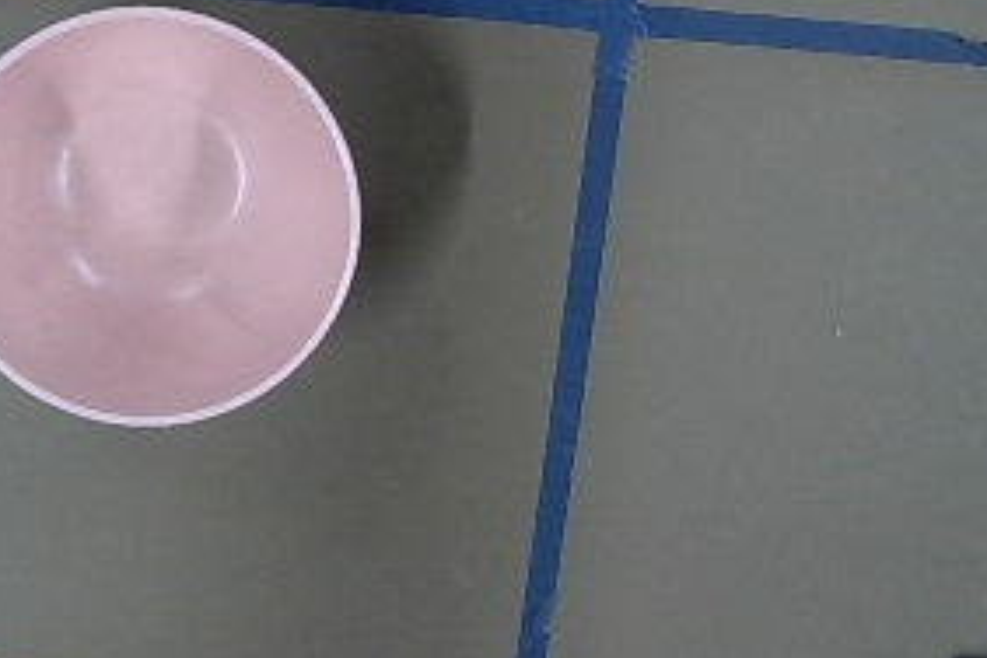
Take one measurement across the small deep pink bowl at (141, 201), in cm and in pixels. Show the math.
True size ≈ 12.1 cm
Edges: (143, 8), (143, 425)
Apparent size = 425 − 8 = 417 px
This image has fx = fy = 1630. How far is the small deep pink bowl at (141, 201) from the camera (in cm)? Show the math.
Distance = focal length × true size ÷ apparent size = 1630 × 12.1 ÷ 417 = 47.3 cm
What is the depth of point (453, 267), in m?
0.513
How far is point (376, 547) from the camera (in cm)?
53.0
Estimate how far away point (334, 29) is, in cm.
49.9
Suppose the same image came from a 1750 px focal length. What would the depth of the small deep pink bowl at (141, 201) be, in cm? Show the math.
Distance = focal length × true size ÷ apparent size = 1750 × 12.1 ÷ 417 = 50.8 cm
